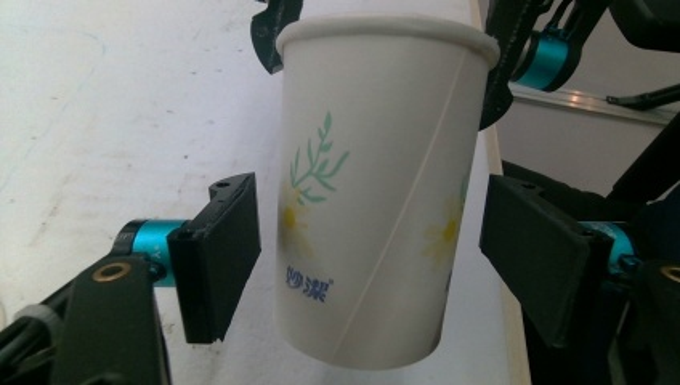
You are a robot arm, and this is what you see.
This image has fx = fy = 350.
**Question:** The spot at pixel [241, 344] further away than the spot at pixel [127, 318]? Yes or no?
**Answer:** Yes

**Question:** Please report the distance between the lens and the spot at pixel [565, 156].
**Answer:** 96.8 centimeters

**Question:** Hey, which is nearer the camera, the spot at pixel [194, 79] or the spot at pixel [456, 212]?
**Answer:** The spot at pixel [456, 212]

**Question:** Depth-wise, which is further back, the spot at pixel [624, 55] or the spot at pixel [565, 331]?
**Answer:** The spot at pixel [624, 55]

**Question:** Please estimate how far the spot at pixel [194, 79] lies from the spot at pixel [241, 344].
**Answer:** 19.8 centimeters

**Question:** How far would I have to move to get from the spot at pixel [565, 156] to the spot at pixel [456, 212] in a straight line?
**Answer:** 107.4 centimeters

